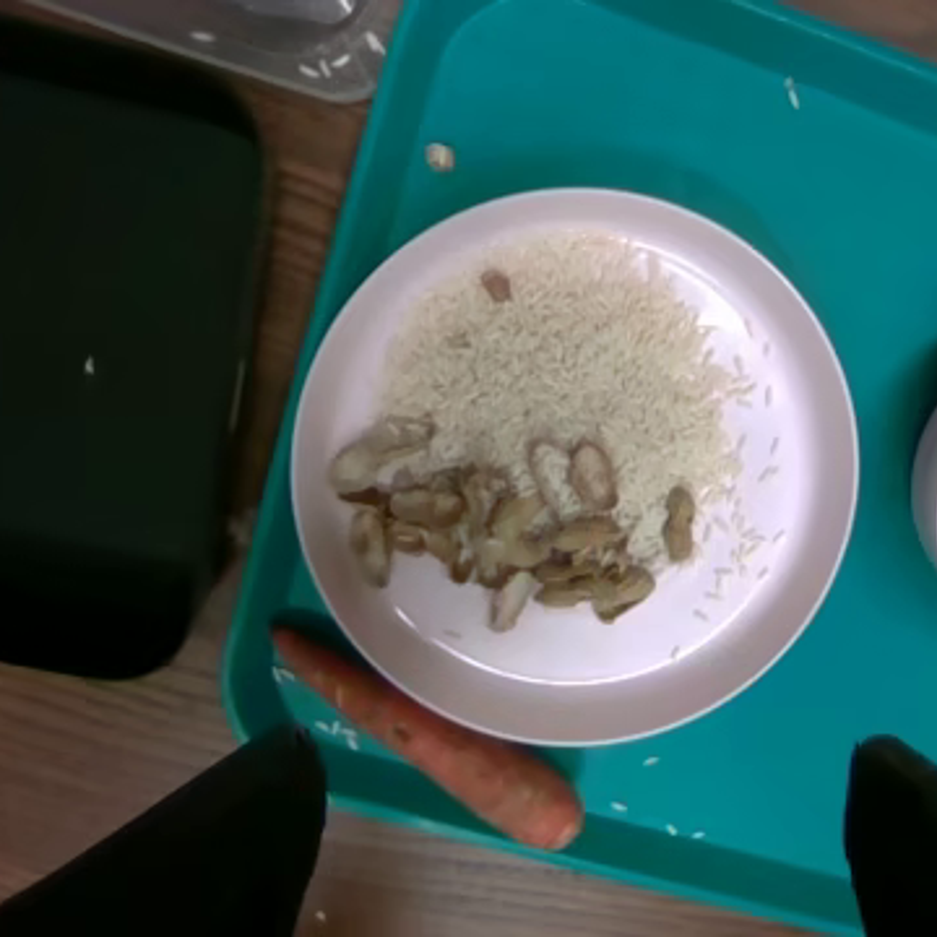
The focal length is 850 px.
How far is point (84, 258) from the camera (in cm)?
27.3
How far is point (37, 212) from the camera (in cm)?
26.9
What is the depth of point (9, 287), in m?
0.27
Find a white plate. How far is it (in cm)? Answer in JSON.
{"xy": [571, 680], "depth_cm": 30.9}
